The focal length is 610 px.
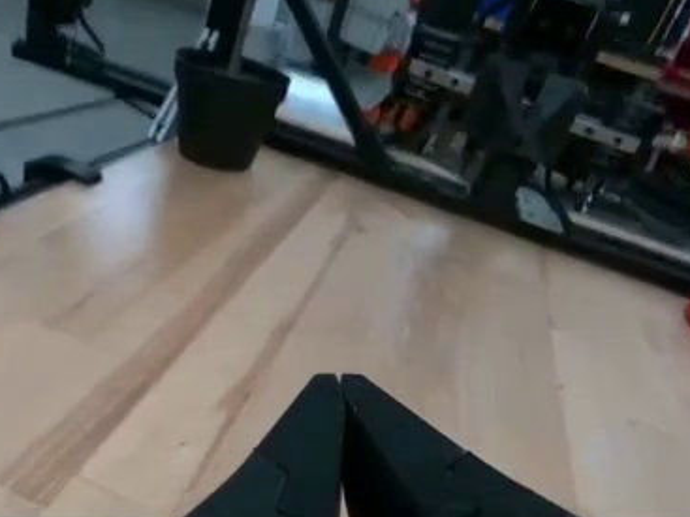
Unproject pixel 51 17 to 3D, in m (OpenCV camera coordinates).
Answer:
(-0.369, -0.303, 0.741)

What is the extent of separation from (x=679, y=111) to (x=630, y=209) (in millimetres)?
1056

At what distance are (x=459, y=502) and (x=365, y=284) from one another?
43.2 cm

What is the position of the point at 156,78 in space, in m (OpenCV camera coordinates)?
(-0.253, -0.241, 0.802)

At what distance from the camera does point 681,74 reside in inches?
160.55

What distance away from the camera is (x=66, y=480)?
242 millimetres

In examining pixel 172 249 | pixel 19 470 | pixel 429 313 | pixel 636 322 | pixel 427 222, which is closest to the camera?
pixel 19 470

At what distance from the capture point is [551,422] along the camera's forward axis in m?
0.402

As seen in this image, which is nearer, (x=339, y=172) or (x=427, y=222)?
(x=427, y=222)

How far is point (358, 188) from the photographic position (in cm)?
70.4

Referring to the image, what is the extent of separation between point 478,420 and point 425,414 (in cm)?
3.5

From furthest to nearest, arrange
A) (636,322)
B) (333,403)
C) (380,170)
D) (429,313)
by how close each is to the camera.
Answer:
1. (380,170)
2. (636,322)
3. (429,313)
4. (333,403)

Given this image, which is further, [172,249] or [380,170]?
[380,170]

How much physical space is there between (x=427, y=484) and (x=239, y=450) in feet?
0.802

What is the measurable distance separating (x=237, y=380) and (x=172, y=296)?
3.47 inches

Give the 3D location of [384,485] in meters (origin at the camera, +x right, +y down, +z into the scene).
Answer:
(0.005, 0.028, 0.074)

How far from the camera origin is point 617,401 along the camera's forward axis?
453 mm

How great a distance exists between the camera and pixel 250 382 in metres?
0.340

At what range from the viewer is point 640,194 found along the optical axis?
3417 mm

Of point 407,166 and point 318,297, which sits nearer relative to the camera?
point 318,297

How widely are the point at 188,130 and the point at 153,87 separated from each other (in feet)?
0.652

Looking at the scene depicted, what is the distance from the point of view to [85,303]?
0.354m

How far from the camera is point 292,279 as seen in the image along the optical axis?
46.5cm
